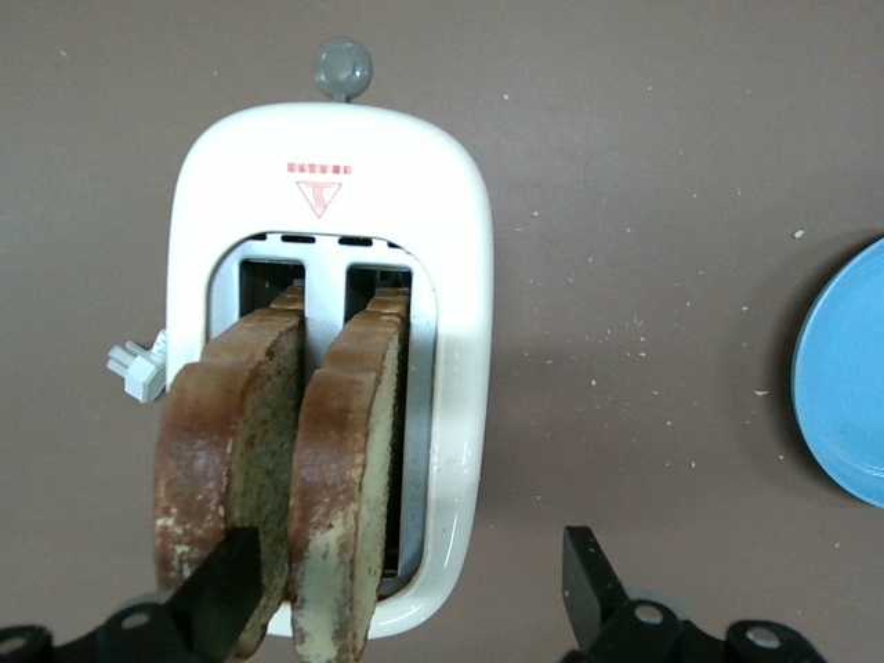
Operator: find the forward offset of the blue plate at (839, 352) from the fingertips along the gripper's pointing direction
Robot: about 20.1 centimeters
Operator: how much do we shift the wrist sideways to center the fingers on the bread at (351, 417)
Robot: left by 1.5 centimeters
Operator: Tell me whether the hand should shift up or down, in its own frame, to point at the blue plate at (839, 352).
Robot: up
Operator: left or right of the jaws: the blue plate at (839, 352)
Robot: right
